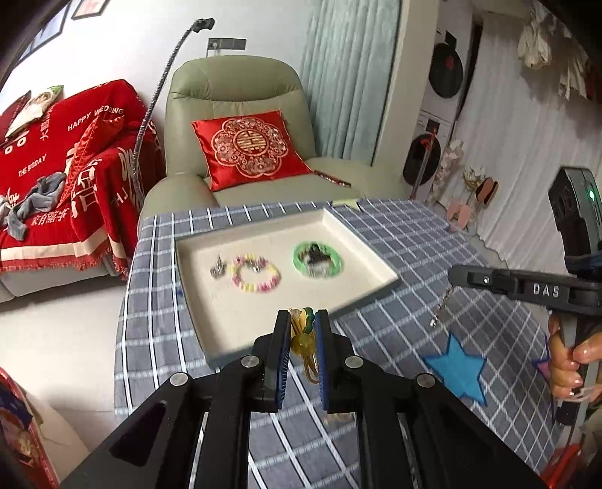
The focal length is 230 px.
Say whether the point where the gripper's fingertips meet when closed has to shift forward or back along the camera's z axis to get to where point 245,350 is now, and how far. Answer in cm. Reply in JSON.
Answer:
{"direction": "forward", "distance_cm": 8.9}

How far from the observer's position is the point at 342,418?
19.9 cm

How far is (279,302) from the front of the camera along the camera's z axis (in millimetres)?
306

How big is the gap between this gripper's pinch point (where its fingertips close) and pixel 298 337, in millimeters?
12

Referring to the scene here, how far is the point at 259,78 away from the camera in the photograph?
0.90 metres

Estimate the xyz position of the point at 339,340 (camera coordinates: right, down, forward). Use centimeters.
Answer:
(1.6, 3.6, 9.6)

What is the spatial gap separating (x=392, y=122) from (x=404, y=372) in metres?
1.20

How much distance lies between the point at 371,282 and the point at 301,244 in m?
0.13

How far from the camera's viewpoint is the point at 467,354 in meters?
0.27

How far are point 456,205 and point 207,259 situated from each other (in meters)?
2.20

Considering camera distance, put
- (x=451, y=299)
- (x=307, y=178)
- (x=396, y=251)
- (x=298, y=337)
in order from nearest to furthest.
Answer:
(x=298, y=337)
(x=451, y=299)
(x=396, y=251)
(x=307, y=178)

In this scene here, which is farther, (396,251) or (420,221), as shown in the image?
(420,221)

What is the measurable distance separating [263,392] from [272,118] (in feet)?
3.64

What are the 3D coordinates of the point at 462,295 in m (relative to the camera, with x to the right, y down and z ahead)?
(0.304, 0.074, 0.364)

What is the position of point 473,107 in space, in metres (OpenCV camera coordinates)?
(1.637, -1.446, 1.430)

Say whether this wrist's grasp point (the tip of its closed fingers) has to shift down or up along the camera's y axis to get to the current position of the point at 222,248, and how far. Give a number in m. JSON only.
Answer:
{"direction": "up", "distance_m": 0.049}

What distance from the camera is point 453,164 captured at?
178.1 centimetres

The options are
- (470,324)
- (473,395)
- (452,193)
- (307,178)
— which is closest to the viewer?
(473,395)

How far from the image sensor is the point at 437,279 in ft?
1.28

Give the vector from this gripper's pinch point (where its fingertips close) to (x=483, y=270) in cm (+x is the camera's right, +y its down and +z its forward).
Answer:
(14.8, -2.4, 1.9)

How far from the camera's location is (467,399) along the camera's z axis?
0.691ft

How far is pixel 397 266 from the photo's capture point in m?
0.40

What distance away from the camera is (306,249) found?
372 millimetres

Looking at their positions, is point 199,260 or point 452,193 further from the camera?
point 452,193

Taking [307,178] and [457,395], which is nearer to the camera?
[457,395]

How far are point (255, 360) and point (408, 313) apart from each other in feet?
0.99

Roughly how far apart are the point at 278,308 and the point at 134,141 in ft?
3.77
